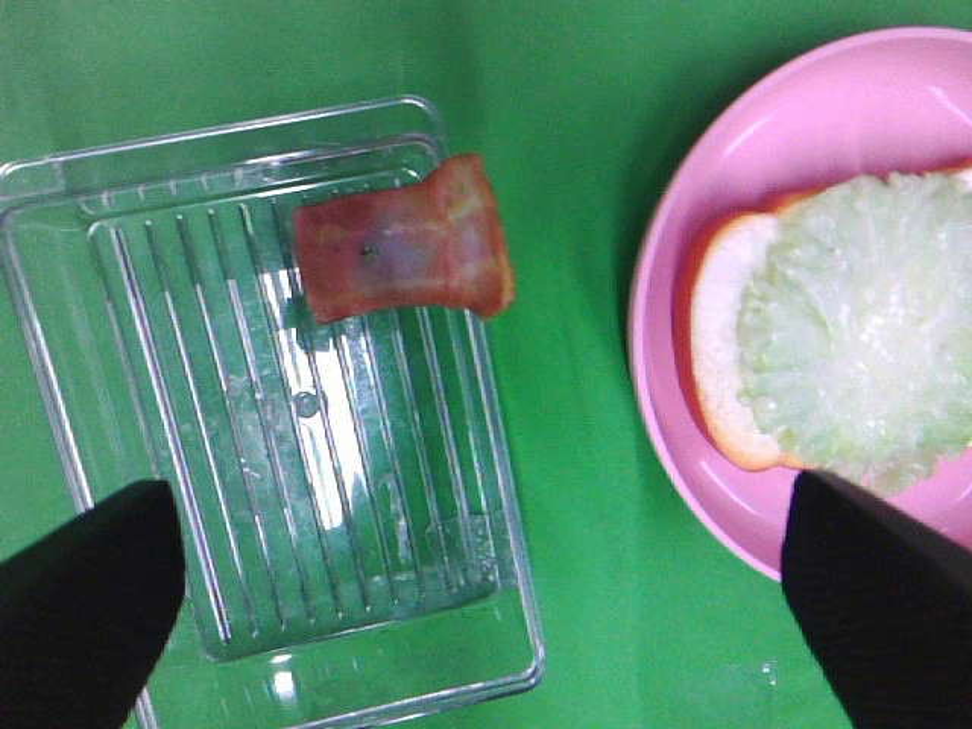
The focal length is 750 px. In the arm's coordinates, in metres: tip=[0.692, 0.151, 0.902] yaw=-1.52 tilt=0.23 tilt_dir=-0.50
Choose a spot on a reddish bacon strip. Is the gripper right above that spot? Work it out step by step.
Reddish bacon strip: at (422, 243)
Spot straight below the gripper: (420, 340)
Gap right in the picture ≈ 0.000 m
Gap up in the picture ≈ 0.037 m
Picture right, in the arm's axes = (cos(yaw), sin(yaw)) = (cos(-1.52), sin(-1.52)) = (0.051, -0.999)
Picture up, in the arm's axes = (-sin(yaw), cos(yaw)) = (0.999, 0.051)
Move = gap right * picture right + gap up * picture up = 0.000 * (0.051, -0.999) + 0.037 * (0.999, 0.051) = (0.037, 0.002) m
Goal = tip + move = (0.692, 0.151) + (0.037, 0.002) = (0.729, 0.153) m
Distance to move = sqrt(0.037^2 + 0.002^2) = 0.037 m
Lined up (within 0.02 m)? 0.037 >= 0.02, so no
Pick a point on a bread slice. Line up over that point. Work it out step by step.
Bread slice: at (737, 243)
Spot straight below the gripper: (420, 340)
Gap right in the picture ≈ 0.110 m
Gap up in the picture ≈ 0.039 m
Picture right, in the arm's axes = (cos(yaw), sin(yaw)) = (cos(-1.52), sin(-1.52)) = (0.051, -0.999)
Picture up, in the arm's axes = (-sin(yaw), cos(yaw)) = (0.999, 0.051)
Move = gap right * picture right + gap up * picture up = 0.110 * (0.051, -0.999) + 0.039 * (0.999, 0.051) = (0.045, -0.108) m
Goal = tip + move = (0.692, 0.151) + (0.045, -0.108) = (0.737, 0.043) m
Distance to move = sqrt(0.045^2 + (-0.108)^2) = 0.117 m
Already lined up (within 0.02 m)? 0.117 >= 0.02, so no
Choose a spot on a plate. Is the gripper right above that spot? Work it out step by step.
Plate: at (875, 102)
Spot straight below the gripper: (420, 340)
Gap right in the picture ≈ 0.168 m
Gap up in the picture ≈ 0.092 m
Picture right, in the arm's axes = (cos(yaw), sin(yaw)) = (cos(-1.52), sin(-1.52)) = (0.051, -0.999)
Picture up, in the arm's axes = (-sin(yaw), cos(yaw)) = (0.999, 0.051)
Move = gap right * picture right + gap up * picture up = 0.168 * (0.051, -0.999) + 0.092 * (0.999, 0.051) = (0.100, -0.163) m
Goal = tip + move = (0.692, 0.151) + (0.100, -0.163) = (0.792, -0.012) m
Distance to move = sqrt(0.100^2 + (-0.163)^2) = 0.191 m
Lined up (within 0.02 m)? 0.191 >= 0.02, so no
